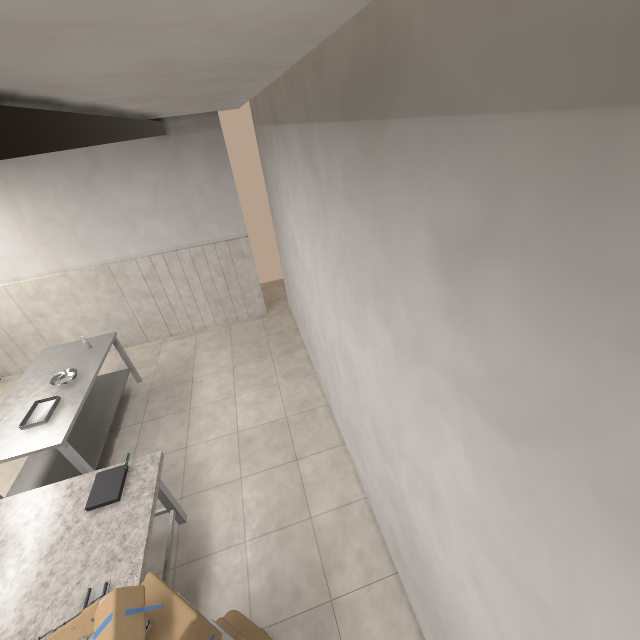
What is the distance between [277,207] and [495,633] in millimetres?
4136

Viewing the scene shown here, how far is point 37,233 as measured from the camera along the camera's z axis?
4275 millimetres

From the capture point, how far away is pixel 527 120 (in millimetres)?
532

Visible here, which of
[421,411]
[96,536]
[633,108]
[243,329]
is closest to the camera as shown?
[633,108]

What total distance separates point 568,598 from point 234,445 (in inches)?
130.54

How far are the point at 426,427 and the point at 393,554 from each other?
183.5cm

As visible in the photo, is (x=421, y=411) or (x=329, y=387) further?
(x=329, y=387)

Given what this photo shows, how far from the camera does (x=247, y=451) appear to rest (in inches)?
135.70

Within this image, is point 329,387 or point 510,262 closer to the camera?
point 510,262

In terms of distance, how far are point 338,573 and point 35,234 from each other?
552.7cm

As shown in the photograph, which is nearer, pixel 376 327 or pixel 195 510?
pixel 376 327

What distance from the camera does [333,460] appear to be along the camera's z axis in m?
3.245

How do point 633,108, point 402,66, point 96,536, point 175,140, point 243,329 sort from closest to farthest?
1. point 633,108
2. point 402,66
3. point 96,536
4. point 175,140
5. point 243,329

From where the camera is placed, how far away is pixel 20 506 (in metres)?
2.277

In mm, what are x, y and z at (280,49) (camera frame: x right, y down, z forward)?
(-124, -847, 961)

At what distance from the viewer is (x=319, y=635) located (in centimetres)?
216.9

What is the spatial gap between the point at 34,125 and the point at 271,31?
1060 millimetres

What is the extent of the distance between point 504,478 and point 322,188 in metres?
1.650

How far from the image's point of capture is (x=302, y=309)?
415.5 cm

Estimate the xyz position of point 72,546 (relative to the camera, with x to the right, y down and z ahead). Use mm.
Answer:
(-1621, 1483, 2010)

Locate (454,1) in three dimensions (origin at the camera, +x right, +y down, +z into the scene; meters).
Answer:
(0.270, -0.640, 0.617)

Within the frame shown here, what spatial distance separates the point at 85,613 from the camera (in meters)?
1.332

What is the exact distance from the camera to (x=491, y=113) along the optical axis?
597 millimetres
